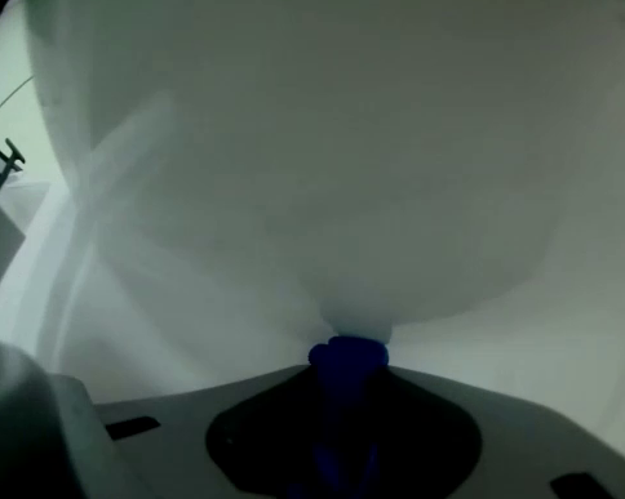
How far away does the white inner wall at (350, 141) sit from the point where this was shot (millimetres)? No need to be exact.
=> 65 mm.
Tell me how far it is between the bunched blue cloth at (345, 357) and the white inner wall at (350, 141). (Unit: millimetres) No need to be exact.
=> 98 mm.
Check which of the point at (456, 143) and the bunched blue cloth at (345, 357) is farther from the camera.
=> The bunched blue cloth at (345, 357).
Depth to the point at (512, 365), please. (Unit: millimetres) No need to be exact.
=> 61 mm.
What is the true 3D distance from the point at (456, 143) to the point at (512, 365) (millimetres)? No need to be exact.
=> 116 mm.
For this image, determine the depth of the point at (337, 246). (Unit: millimetres) No need to be exact.
=> 79 mm.
I want to know how far the point at (422, 302) is from the point at (287, 186). (Unit: millimetres) No need to be exact.
=> 75 mm.
What distance is the point at (287, 186) from the camera at (millimetres)? No need to be exact.
=> 78 mm.
